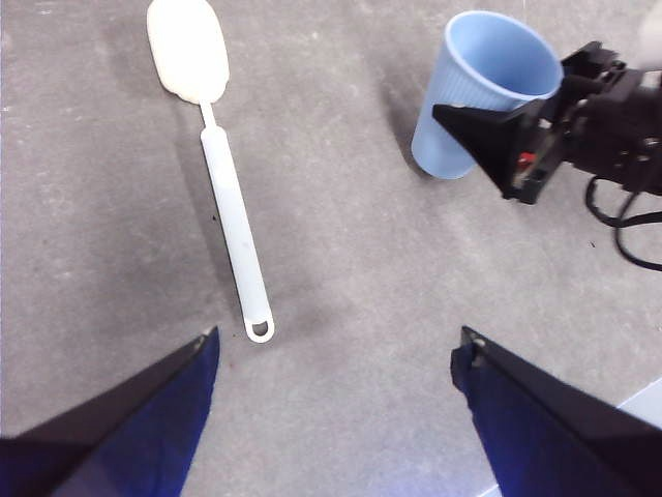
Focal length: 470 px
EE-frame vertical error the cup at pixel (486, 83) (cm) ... 7 up
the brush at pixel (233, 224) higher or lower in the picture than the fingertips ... higher
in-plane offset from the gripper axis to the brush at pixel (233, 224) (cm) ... 8 left, 3 down
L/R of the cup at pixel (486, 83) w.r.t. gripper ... right
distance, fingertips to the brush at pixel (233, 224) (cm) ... 22
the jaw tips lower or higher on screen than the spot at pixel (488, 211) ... lower
